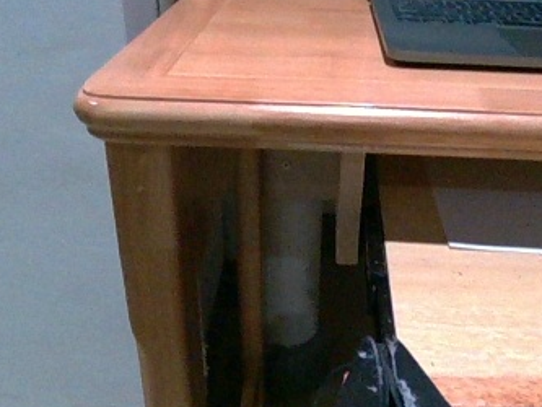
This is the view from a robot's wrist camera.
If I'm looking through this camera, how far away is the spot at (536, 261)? Approx. 36.4 cm.
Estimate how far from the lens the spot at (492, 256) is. Approx. 37.0 cm.
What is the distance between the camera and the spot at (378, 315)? Approx. 33.7 cm.
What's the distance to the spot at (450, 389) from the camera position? Approx. 25.2 cm.
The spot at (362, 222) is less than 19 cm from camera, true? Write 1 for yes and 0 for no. 0
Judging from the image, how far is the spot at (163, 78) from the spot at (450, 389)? Approx. 24.2 cm.
